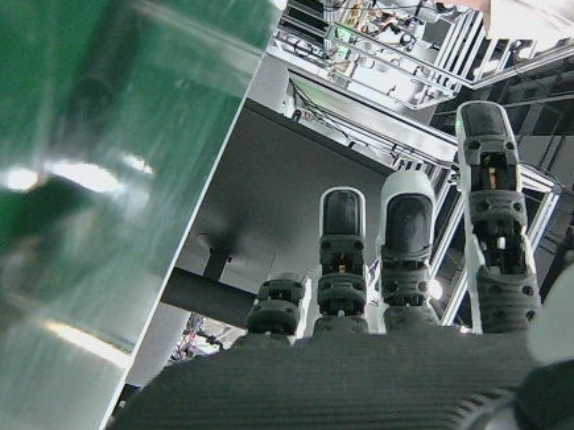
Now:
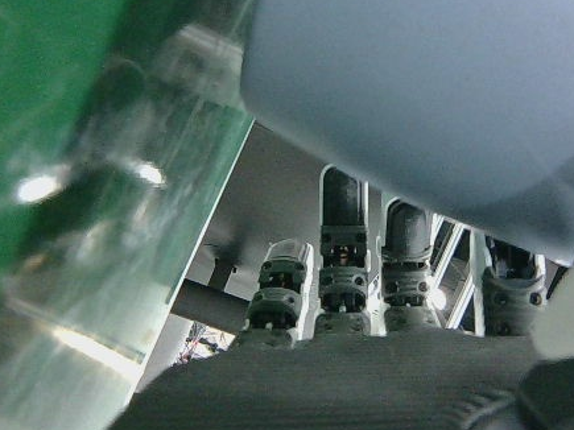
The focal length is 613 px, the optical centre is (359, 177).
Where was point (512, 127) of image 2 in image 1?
moved
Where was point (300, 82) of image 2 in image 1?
moved
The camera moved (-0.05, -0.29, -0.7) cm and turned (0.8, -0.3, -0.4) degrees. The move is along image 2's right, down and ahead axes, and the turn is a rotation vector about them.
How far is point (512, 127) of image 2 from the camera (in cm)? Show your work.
Same point in image 1: it moved, so can't triangulate
Estimated depth ≈ 10.4 cm
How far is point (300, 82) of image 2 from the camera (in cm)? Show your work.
Same point in image 1: it moved, so can't triangulate
Estimated depth ≈ 11.4 cm
